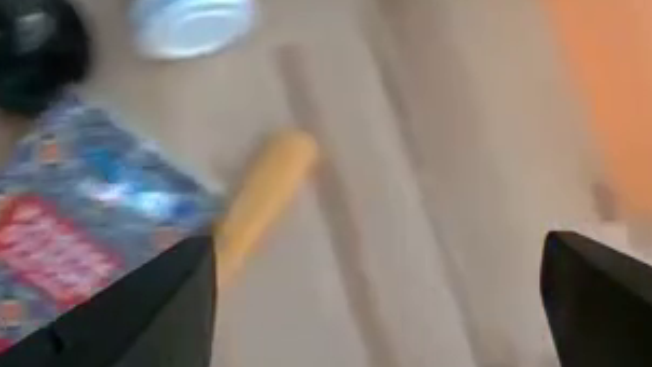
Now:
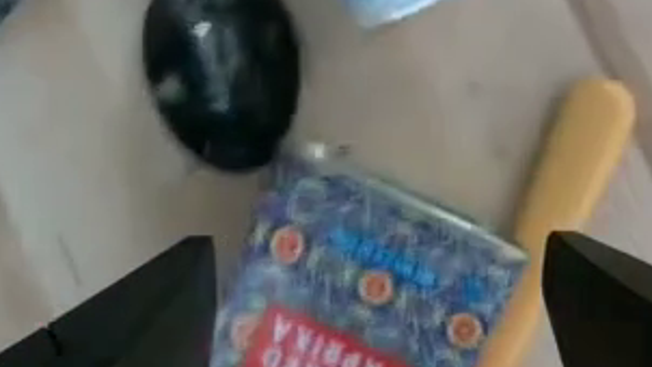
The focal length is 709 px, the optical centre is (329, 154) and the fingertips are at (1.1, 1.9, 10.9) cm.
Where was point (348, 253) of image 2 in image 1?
[97, 166]
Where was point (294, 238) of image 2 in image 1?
[55, 149]
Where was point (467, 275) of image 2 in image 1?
[183, 200]
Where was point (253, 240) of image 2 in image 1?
[20, 142]
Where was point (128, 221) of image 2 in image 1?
out of view
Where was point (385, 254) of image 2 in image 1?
[125, 173]
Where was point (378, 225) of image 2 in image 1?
[125, 151]
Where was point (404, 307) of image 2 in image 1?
[128, 215]
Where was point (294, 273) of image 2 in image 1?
[49, 173]
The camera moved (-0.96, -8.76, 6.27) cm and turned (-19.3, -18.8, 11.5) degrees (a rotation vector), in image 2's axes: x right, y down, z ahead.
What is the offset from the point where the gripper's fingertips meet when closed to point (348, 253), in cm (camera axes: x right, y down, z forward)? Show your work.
Same point in image 1: (97, 166)
Lens distortion: small
Without the rotation = (97, 166) rotated by (19.3, 18.8, -11.5) degrees = (316, -52)
Shift in y = -52 - 253 = -305 px
Pixels from centre = -52 - 154 = -206 px
Depth = (focal length * move down - pixels from centre * move ahead) / shift = (709 * (-8.76) - (-206) * 6.27) / (-305) = (-6210.84 - (-1291.62)) / (-305) = -4919.22 / (-305) = 16.1 cm
Right of the camera = (x - centre x) * depth / focal length = (348 - 329) * 16.1 / 709 = 0.4 cm
Down from the camera = (y - centre y) * depth / focal length = (253 - 154) * 16.1 / 709 = 2.2 cm
Offset = (right, down, depth) - fingertips = (0.4, 2.2, 16.1) - (1.1, 1.9, 10.9) = (-0.7, 0.3, 5.2) cm
Between the fingers? no
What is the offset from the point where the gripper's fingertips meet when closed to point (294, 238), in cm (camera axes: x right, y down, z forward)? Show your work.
Same point in image 1: (55, 149)
Lens distortion: small
Without the rotation = (55, 149) rotated by (19.3, 18.8, -11.5) degrees = (274, -59)
Shift in y = -59 - 238 = -297 px
Pixels from centre = -59 - 154 = -213 px
Depth = (focal length * move down - pixels from centre * move ahead) / shift = (709 * (-8.76) - (-213) * 6.27) / (-297) = (-6210.84 - (-1335.51)) / (-297) = -4875.33 / (-297) = 16.4 cm
Right of the camera = (x - centre x) * depth / focal length = (294 - 329) * 16.4 / 709 = -0.8 cm
Down from the camera = (y - centre y) * depth / focal length = (238 - 154) * 16.4 / 709 = 1.9 cm
Offset = (right, down, depth) - fingertips = (-0.8, 1.9, 16.4) - (1.1, 1.9, 10.9) = (-1.9, 0.0, 5.5) cm
Between the fingers? no
